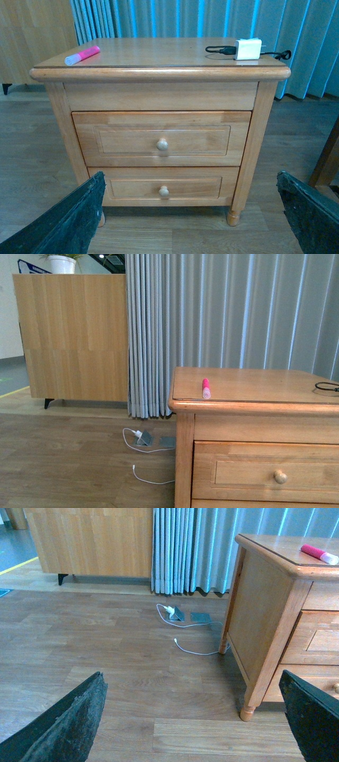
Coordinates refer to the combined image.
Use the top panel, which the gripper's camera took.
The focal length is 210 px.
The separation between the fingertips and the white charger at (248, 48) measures 15.5 inches.
